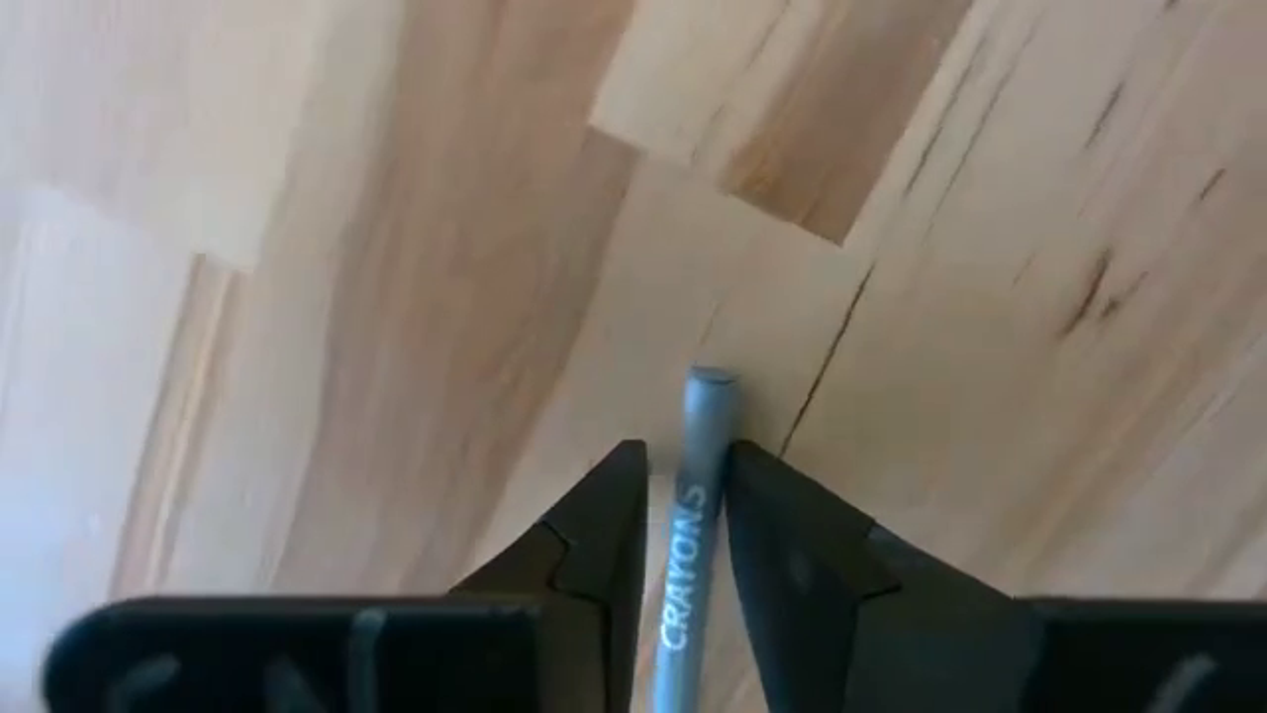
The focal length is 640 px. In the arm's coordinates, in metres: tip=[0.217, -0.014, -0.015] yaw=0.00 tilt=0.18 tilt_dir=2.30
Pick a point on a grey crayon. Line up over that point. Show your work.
Grey crayon: at (709, 405)
Where the gripper would land: (696, 473)
Offset right in the picture: about 0.002 m
Offset up in the picture: about 0.014 m
Picture right, in the arm's axes = (cos(yaw), sin(yaw)) = (cos(0.00), sin(0.00)) = (1.000, 0.000)
Picture up, in the arm's axes = (-sin(yaw), cos(yaw)) = (0.000, 1.000)
Move = offset right * picture right + offset up * picture up = 0.002 * (1.000, 0.000) + 0.014 * (0.000, 1.000) = (0.002, 0.014) m
New position = tip + move = (0.217, -0.014) + (0.002, 0.014) = (0.219, 0.000) m
Length of the move = sqrt(0.002^2 + 0.014^2) = 0.014 m
Lined up before the move (within 0.02 m)? 0.014 < 0.02, so yes
